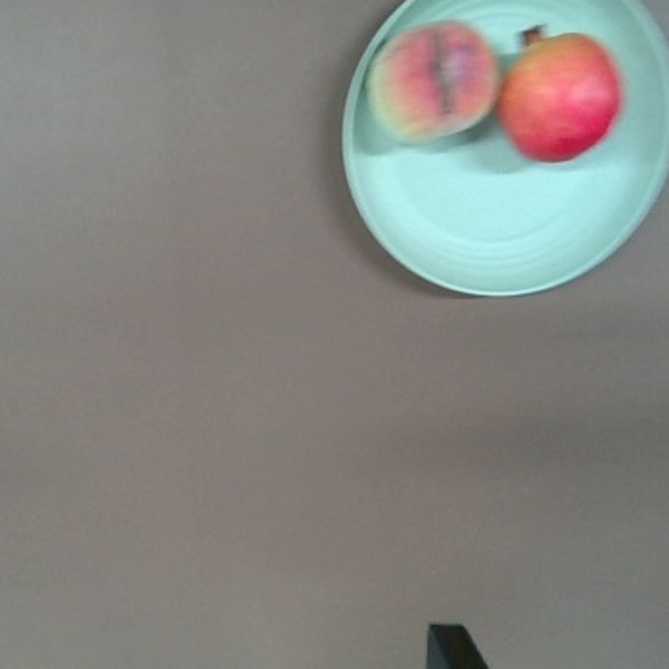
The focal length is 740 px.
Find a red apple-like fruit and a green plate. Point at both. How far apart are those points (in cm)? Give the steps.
Red apple-like fruit: at (436, 79), depth ≈ 45.2 cm
Green plate: at (482, 219), depth ≈ 53.7 cm
Gap across the image ≈ 8.6 cm
Depth gap = 53.7 − 45.2 = 8.5 cm
Distance = √(gap across the image² + depth gap²) = √(8.6² + 8.5²) = 12.1 cm
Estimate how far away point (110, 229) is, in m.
0.557
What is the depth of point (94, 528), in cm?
62.0
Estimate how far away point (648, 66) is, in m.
0.496
